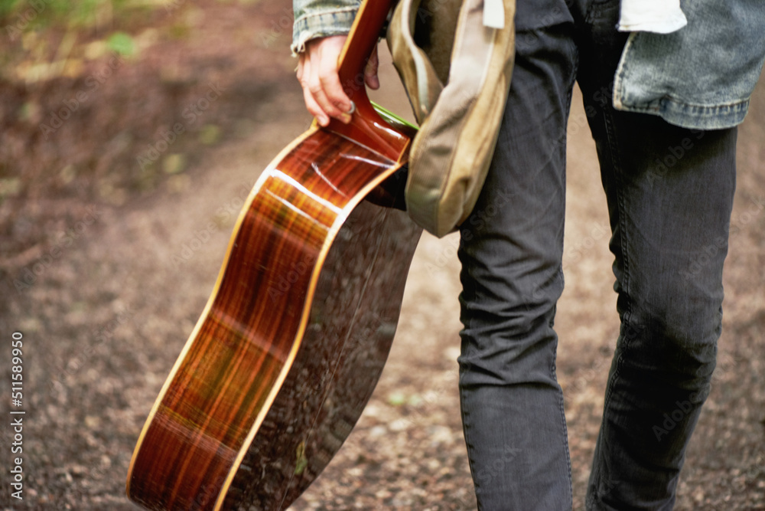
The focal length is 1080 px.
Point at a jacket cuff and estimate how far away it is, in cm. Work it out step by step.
Location: (320, 27)
Edge pixels: (292, 38), (358, 9)
Size in the image = sqrt((358 - 292)^2 + (38 - 9)^2) = 72 px
Real size ≈ 9.5 cm
Depth = focal length * real size / size in the image = 1080 * 9.5 / 72 = 142.5 cm
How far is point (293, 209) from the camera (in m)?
1.469
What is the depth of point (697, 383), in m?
1.496
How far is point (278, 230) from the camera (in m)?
1.477
